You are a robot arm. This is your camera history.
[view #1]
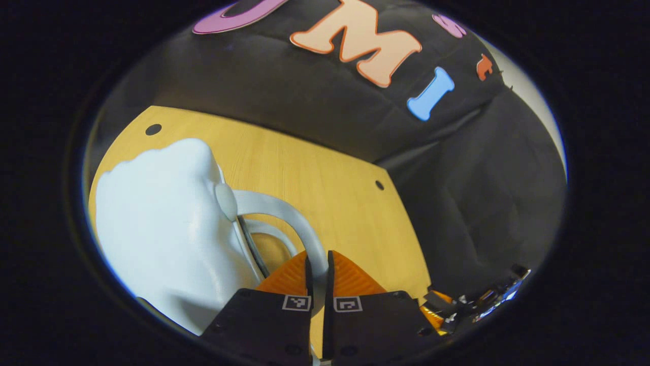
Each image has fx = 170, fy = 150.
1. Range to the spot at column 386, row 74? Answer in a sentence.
Its depth is about 34.5 cm.
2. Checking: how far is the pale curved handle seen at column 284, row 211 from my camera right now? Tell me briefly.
Depth: 13.5 cm.
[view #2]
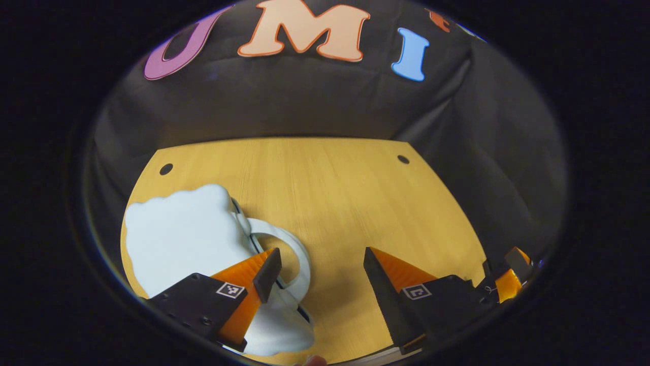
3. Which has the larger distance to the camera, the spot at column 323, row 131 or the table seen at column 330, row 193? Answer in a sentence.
The spot at column 323, row 131 sits farther back.
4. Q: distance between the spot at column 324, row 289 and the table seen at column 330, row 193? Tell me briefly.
Around 25.9 cm, point to point.
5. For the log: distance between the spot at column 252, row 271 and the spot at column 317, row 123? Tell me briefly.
Approximately 52.7 cm.
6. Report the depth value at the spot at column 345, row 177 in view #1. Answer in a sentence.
The camera is 57.1 cm from the spot at column 345, row 177 in view #1.
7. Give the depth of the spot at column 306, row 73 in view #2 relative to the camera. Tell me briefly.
Roughly 34.4 cm from the viewpoint.
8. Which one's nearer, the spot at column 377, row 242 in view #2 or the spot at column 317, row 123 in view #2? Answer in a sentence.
The spot at column 377, row 242 in view #2 is closer.
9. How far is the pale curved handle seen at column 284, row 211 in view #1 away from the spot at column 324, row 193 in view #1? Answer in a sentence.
It's about 32.4 cm.
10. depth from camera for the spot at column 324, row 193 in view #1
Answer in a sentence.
It's roughly 45.8 cm from the lens.
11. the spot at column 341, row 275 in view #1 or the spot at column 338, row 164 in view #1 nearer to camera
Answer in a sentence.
The spot at column 341, row 275 in view #1 is closest.
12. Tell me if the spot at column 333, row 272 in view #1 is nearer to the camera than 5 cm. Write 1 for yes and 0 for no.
0
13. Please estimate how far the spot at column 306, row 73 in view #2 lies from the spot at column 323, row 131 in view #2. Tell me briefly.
Close to 24.7 cm.
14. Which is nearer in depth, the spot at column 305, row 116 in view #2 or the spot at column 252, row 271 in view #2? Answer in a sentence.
That would be the spot at column 252, row 271 in view #2.
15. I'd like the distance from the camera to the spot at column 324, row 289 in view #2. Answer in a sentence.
The spot at column 324, row 289 in view #2 sits about 24.8 cm away.
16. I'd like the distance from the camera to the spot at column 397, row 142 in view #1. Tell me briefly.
Roughly 60.7 cm from the viewpoint.
